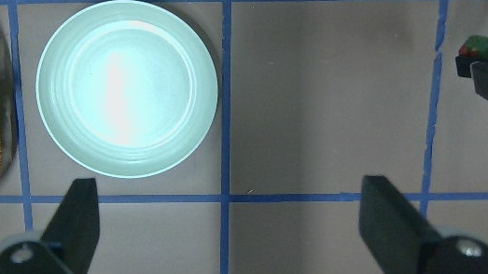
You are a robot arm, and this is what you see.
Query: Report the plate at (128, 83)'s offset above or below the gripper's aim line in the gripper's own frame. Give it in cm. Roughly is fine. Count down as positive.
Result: 3
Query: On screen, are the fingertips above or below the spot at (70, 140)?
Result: below
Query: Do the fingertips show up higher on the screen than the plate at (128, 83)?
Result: no
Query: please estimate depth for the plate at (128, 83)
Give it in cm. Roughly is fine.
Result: 49
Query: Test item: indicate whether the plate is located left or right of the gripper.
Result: left
